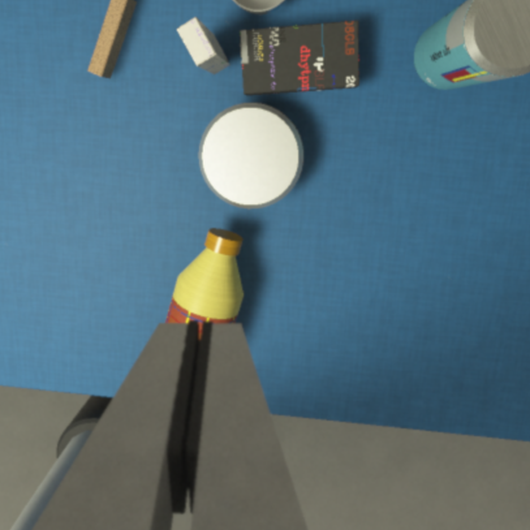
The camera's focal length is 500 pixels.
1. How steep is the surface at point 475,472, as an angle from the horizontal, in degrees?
90 degrees.
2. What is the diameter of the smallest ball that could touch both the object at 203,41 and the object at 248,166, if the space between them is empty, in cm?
3 cm.
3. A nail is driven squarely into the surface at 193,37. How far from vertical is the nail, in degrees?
0 degrees.
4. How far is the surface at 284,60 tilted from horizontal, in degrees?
0 degrees.
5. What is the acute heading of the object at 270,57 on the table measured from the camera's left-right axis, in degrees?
3 degrees.
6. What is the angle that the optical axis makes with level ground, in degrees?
73 degrees.
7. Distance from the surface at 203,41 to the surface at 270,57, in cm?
6 cm.
